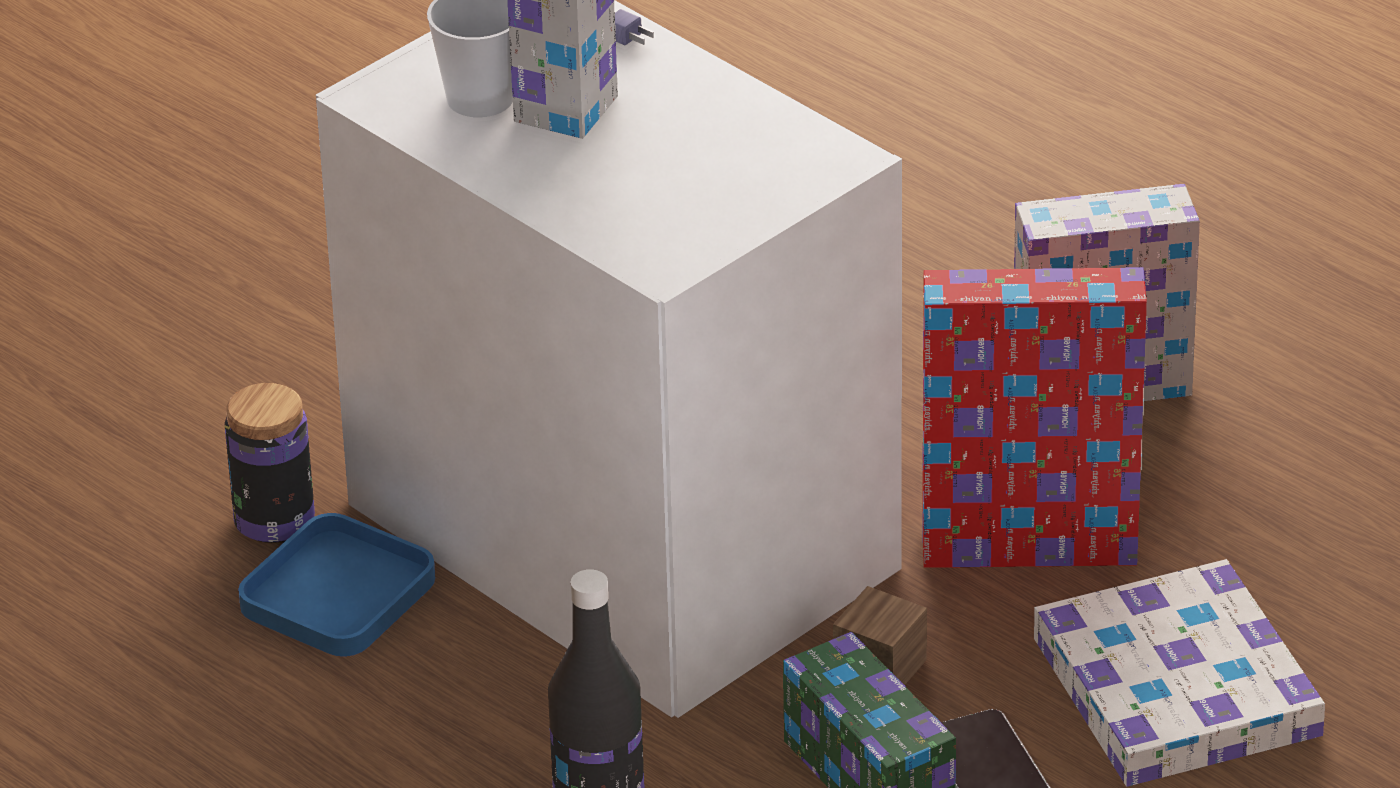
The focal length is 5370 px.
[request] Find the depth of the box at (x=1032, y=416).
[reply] Roughly 4.69 m.
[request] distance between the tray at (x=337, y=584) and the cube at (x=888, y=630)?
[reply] Roughly 0.51 m.
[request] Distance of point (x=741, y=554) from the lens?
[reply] Roughly 4.61 m.
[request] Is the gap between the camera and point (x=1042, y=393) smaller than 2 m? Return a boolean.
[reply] False
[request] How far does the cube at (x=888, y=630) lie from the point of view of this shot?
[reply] Roughly 4.64 m.
